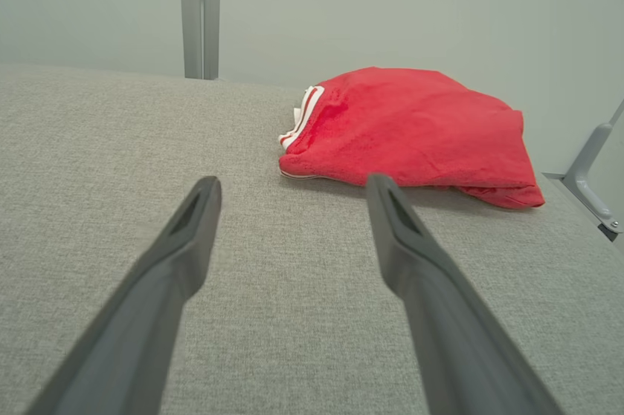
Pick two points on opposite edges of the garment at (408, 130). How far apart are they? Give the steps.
Actual size ≈ 19.2 cm
Edge pixels: (295, 114), (524, 147)
Apparent size = √((524 - 295)² + (147 - 114)²) = 231 px
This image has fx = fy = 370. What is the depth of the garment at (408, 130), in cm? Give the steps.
Distance from the camera = focal length × actual size / apparent size = 370 × 19.2 / 231 = 30.8 cm
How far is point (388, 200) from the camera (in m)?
0.096
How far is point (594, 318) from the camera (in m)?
0.239
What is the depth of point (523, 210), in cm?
32.5
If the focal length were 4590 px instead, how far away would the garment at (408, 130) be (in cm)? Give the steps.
Distance from the camera = focal length × actual size / apparent size = 4590 × 19.2 / 231 = 381.5 cm
